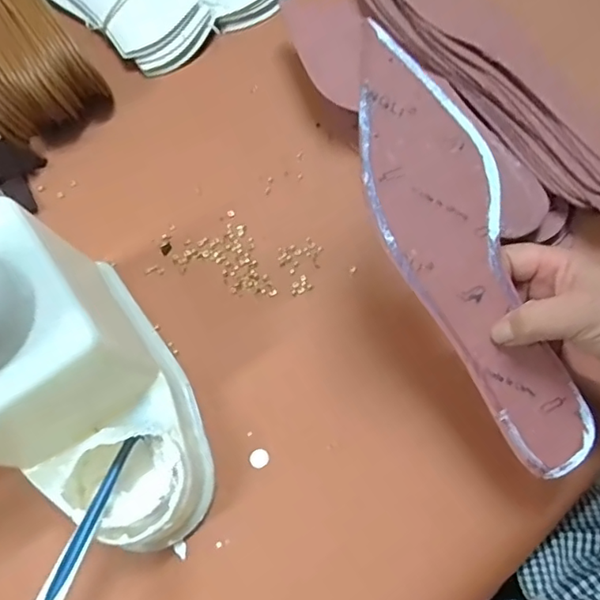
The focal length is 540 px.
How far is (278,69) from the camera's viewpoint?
0.47m

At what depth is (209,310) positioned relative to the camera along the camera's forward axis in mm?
406

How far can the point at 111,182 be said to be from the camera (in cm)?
45.8

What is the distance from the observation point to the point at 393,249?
289 mm

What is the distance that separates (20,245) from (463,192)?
240 millimetres

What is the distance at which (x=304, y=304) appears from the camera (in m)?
0.40

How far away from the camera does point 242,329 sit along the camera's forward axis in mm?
400

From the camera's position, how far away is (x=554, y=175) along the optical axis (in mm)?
361

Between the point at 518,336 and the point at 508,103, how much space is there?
19.9 centimetres

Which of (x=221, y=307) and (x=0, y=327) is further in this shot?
(x=221, y=307)

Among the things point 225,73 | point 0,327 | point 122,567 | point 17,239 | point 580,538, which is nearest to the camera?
point 0,327

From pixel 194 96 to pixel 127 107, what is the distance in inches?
2.19

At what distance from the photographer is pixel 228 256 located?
1.367ft

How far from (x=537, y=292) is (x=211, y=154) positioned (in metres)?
0.28

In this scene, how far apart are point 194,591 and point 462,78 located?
0.40m

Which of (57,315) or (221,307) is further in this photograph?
(221,307)

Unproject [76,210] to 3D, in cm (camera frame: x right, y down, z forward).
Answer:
(-16.7, -6.7, 45.0)

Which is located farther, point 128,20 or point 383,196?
point 128,20

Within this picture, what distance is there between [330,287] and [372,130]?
134 mm

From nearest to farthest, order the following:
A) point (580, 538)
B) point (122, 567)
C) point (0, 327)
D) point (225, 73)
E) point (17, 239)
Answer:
point (0, 327) → point (17, 239) → point (122, 567) → point (580, 538) → point (225, 73)

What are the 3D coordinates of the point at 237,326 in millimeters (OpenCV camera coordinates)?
(-42, 21, 401)

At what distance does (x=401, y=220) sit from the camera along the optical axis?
29.1 centimetres

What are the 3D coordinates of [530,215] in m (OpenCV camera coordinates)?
(0.161, -0.059, 0.359)
